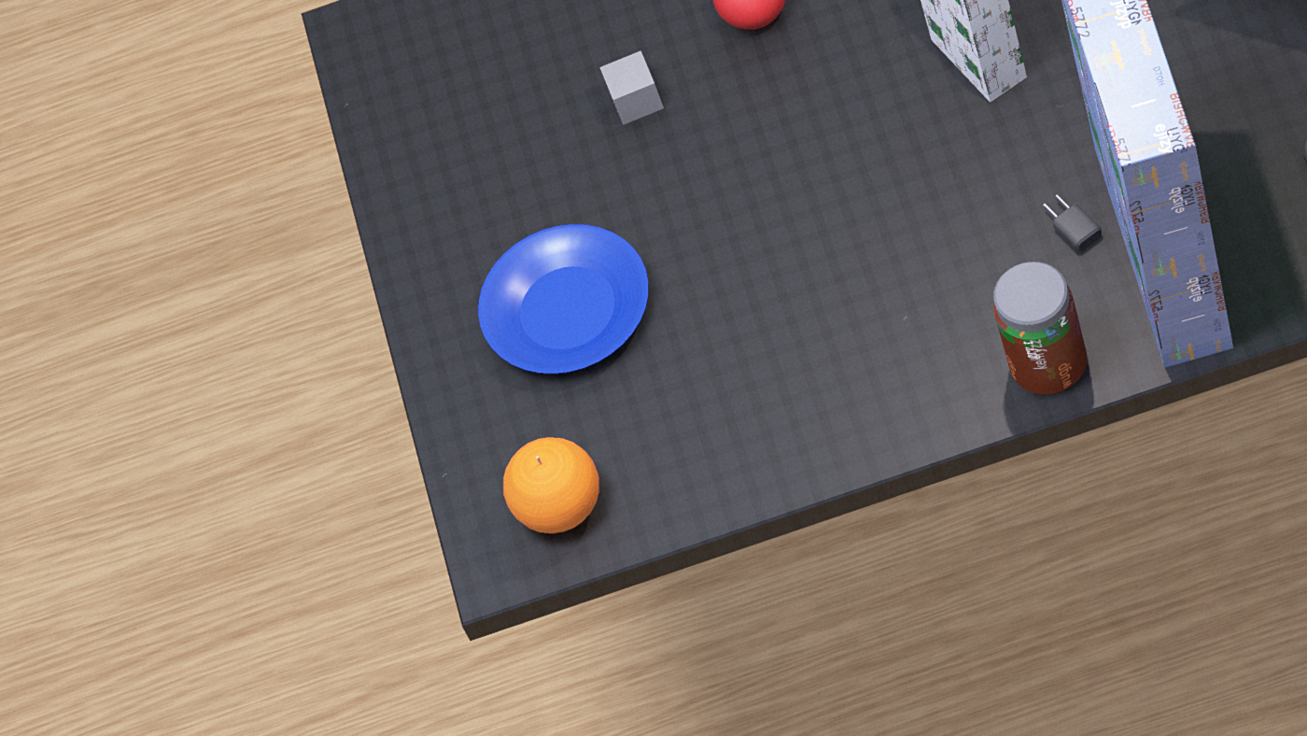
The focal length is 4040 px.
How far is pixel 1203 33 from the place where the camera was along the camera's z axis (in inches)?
132.59

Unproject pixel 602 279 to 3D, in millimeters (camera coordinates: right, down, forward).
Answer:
(-42, -74, 3367)

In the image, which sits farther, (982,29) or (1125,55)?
(982,29)

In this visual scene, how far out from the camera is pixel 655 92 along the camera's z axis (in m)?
3.429

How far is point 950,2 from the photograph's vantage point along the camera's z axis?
3295 millimetres

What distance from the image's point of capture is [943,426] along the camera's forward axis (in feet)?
10.587

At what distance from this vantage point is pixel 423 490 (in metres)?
4.304

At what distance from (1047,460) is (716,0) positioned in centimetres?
89.3

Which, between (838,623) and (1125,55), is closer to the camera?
(1125,55)

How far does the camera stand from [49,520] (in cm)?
438.9

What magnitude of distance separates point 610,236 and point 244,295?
119.4 centimetres

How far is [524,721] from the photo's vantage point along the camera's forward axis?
413.3 cm

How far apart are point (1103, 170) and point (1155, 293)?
0.191 meters

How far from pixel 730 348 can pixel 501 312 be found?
0.654 feet

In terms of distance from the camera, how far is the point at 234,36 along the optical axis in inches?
184.32

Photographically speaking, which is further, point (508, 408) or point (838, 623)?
point (838, 623)

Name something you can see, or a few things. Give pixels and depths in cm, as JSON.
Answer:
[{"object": "box", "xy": [1150, 174], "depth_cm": 298.3}, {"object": "plate", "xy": [563, 298], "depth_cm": 336.6}]

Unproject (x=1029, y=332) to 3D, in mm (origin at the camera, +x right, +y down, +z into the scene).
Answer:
(293, -27, 3143)
